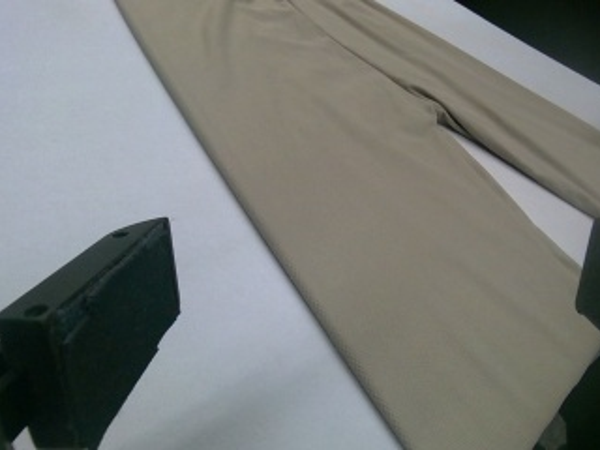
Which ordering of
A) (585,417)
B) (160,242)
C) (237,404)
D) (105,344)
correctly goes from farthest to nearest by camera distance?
(585,417) → (237,404) → (160,242) → (105,344)

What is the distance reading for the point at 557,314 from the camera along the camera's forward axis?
194 mm

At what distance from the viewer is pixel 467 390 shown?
0.153 metres

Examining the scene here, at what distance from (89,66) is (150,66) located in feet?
0.112

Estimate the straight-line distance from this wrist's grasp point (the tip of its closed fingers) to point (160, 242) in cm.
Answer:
5.4

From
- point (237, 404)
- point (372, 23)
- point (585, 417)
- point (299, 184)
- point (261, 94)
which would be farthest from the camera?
point (372, 23)

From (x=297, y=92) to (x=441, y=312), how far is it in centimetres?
18.0

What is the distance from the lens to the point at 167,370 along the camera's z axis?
13.4cm

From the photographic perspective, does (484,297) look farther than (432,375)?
Yes

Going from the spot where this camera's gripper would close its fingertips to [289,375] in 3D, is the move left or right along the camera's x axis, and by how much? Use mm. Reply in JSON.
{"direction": "left", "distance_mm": 23}

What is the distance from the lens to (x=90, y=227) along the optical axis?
16.5 centimetres

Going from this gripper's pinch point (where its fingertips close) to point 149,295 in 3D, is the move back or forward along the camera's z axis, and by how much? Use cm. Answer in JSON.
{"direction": "back", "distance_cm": 2.8}

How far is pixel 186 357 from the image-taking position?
0.138 m

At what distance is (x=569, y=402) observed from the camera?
16.2 cm

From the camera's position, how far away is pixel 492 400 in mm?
152

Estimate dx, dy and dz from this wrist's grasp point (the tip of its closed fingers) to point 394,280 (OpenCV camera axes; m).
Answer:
(0.024, 0.019, 0.072)

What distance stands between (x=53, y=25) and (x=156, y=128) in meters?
0.118

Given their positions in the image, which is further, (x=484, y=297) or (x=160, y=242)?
(x=484, y=297)

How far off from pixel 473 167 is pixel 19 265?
256 mm

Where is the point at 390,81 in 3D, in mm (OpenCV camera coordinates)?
(78, -122, 338)

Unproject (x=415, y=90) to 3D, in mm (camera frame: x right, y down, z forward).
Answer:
(100, -116, 343)

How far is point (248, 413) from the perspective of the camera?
0.427 ft

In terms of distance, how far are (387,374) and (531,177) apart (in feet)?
0.711

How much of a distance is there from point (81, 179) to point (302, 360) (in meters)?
0.122

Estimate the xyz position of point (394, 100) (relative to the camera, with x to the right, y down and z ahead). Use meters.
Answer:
(0.075, -0.098, 0.315)

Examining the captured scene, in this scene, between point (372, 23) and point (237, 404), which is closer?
point (237, 404)

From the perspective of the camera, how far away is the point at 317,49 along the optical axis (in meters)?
0.347
